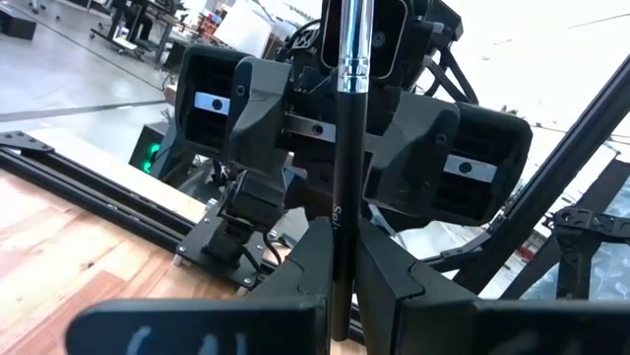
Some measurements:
> In terms of depth, which comes first from the camera: the spot at (551, 96) or the spot at (108, 223)?
the spot at (108, 223)
> How far into the scene is the spot at (164, 51), counting from the camera? A rough figure will do.
180 inches
> Guess how far the spot at (323, 160) is from the lens. A rough figure will do.
7 inches
